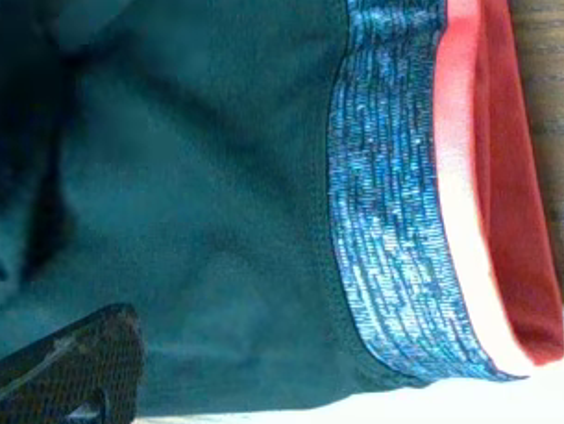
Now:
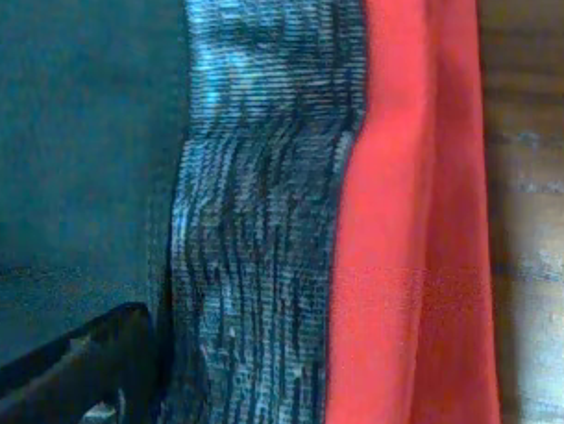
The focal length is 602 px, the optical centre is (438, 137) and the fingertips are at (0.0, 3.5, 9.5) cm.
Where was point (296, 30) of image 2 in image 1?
out of view
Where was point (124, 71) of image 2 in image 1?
[313, 32]
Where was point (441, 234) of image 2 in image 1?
[497, 108]
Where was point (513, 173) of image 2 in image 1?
[535, 71]
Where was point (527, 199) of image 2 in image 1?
[545, 85]
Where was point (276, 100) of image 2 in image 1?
[396, 30]
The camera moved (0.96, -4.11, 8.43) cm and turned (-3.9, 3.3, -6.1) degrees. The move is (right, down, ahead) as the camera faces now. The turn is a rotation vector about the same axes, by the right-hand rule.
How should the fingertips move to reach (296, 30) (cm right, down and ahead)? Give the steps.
Same point in image 1: out of view, so can't triangulate
Depth by eye ≈ 9.3 cm
Right of the camera = (x − centre x) × depth / focal length = (296 − 438) × 9.3 / 602 = -2.2 cm
Down from the camera = (y − centre y) × depth / focal length = (30 − 137) × 9.3 / 602 = -1.7 cm
Offset = (right, down, depth) − fingertips = (-2.2, -1.7, 9.3) − (0.0, 3.5, 9.5) = (-2.2, -5.2, -0.2) cm
Would closing now pinch that exact spot? no
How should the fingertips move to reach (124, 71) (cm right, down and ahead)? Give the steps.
Same point in image 1: (313, 32)
Lens distortion: small
Corrected for the turn = (313, 32) rotated by (3.9, -3.3, 6.1) degrees = (289, -27)
Parallax in x = 289 − 124 = 165 px
Pixels from centre = 289 − 438 = -149 px
Depth = (focal length × move right − pixels from centre × move ahead) / parallax = (602 × 0.96 − (-149) × 8.43) / 165 = (577.92 − (-1256.07)) / 165 = 1833.99 / 165 = 11.1 cm
Right of the camera = (x − centre x) × depth / focal length = (124 − 438) × 11.1 / 602 = -5.8 cm
Down from the camera = (y − centre y) × depth / focal length = (71 − 137) × 11.1 / 602 = -1.2 cm
Offset = (right, down, depth) − fingertips = (-5.8, -1.2, 11.1) − (0.0, 3.5, 9.5) = (-5.8, -4.7, 1.6) cm
Would closing now pinch that exact spot? no
